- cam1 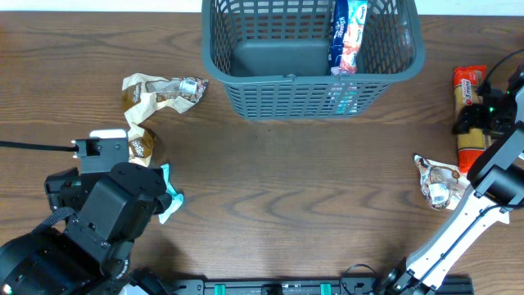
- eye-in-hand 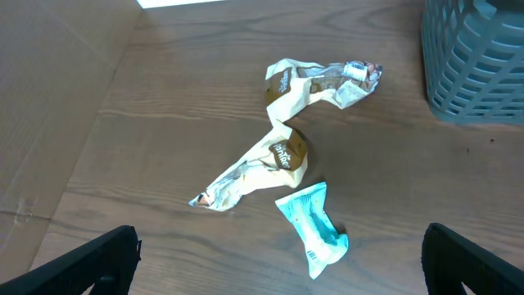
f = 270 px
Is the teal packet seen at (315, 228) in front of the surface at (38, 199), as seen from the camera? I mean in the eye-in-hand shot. Yes
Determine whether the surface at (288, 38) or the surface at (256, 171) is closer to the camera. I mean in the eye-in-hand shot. surface at (256, 171)
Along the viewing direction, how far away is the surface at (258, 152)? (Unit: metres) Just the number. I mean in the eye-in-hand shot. 0.472
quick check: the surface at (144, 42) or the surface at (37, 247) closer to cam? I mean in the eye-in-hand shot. surface at (37, 247)
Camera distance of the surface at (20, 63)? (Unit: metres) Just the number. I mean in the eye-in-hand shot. 0.494
